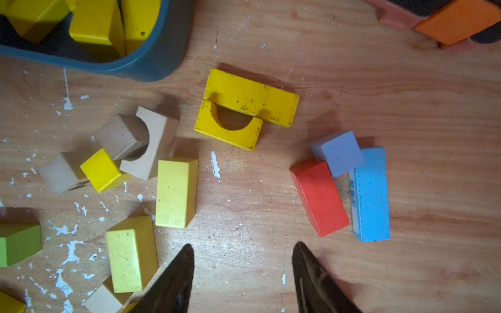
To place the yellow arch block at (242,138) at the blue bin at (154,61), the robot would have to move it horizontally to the left in the image.
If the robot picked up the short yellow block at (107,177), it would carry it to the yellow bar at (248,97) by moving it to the right in the frame.
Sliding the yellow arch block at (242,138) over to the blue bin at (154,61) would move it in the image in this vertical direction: up.
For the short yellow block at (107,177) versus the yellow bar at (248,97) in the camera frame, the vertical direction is down.
